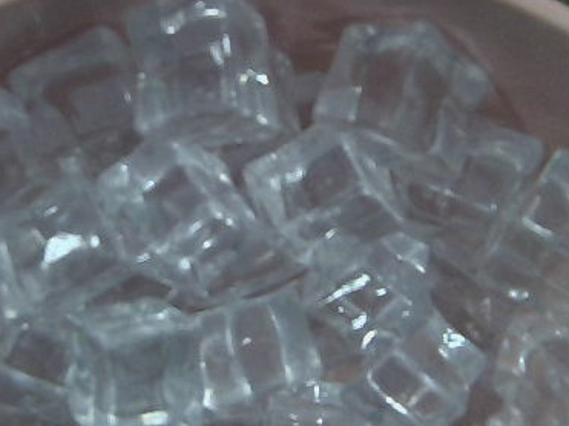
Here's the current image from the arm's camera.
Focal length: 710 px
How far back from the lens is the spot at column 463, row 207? 5.9 inches
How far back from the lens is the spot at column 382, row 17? 6.0 inches
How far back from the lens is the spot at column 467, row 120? 5.7 inches
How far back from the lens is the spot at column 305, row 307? 6.2 inches
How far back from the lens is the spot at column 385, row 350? 6.4 inches
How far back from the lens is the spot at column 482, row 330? 6.6 inches
